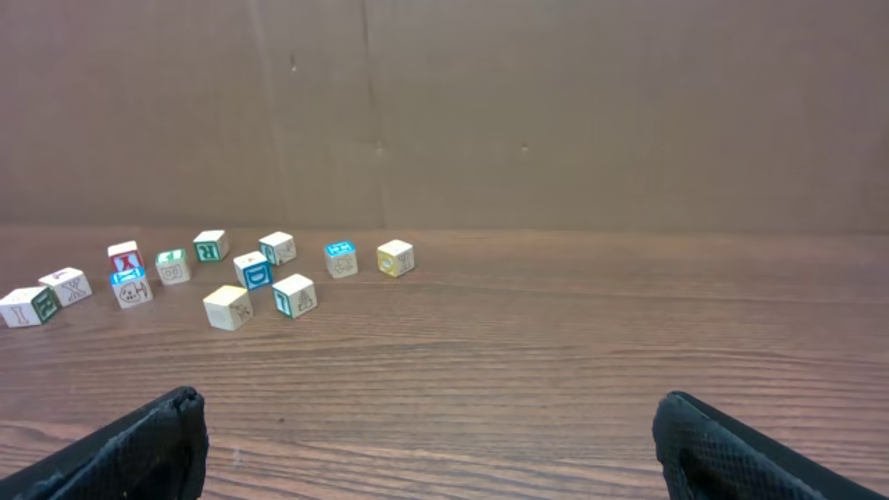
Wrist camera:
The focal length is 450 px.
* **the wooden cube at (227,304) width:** 1.6 inches
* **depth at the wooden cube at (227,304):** 16.9 inches
